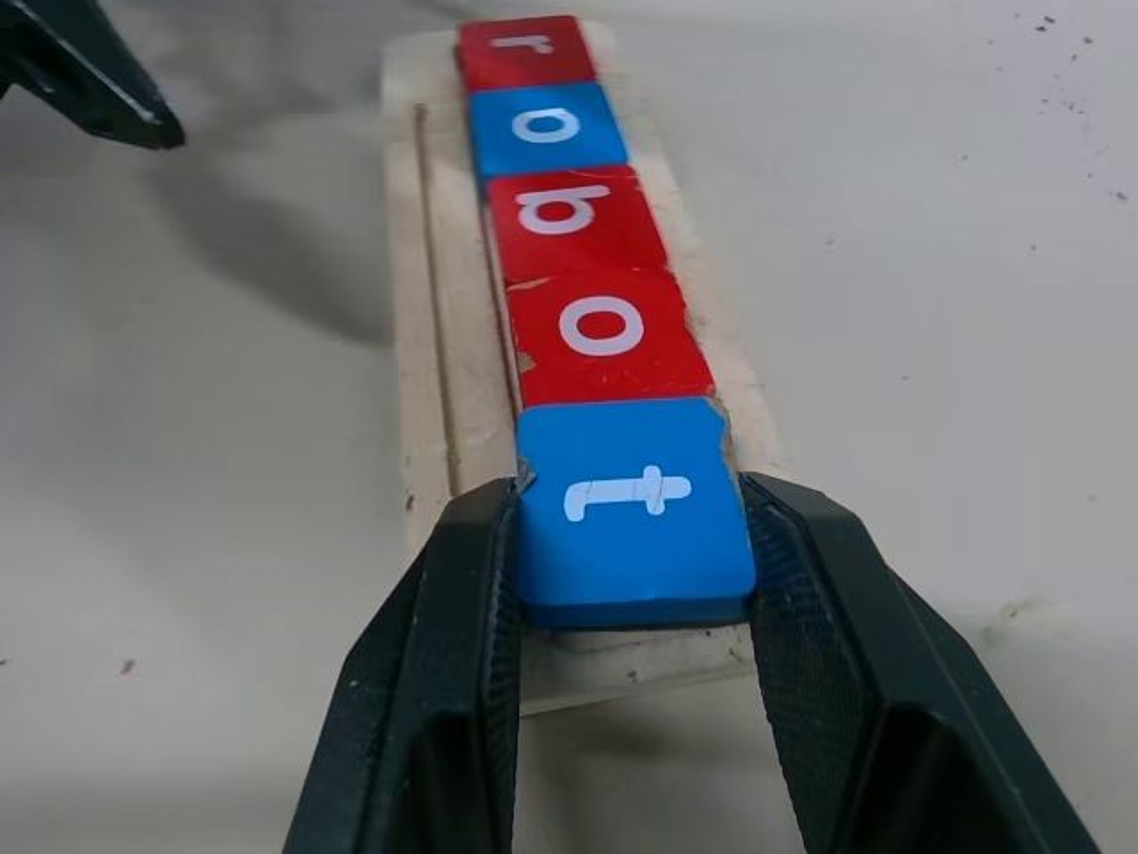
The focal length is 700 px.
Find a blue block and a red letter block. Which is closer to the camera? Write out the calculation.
Blue block: at (633, 538), depth ≈ 8.6 cm
Red letter block: at (607, 337), depth ≈ 11.1 cm
Depths: 8.6 < 11.1
Closer to the camera: blue block
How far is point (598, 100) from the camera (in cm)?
14.6
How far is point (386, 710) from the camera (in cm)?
5.9
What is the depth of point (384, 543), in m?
0.104
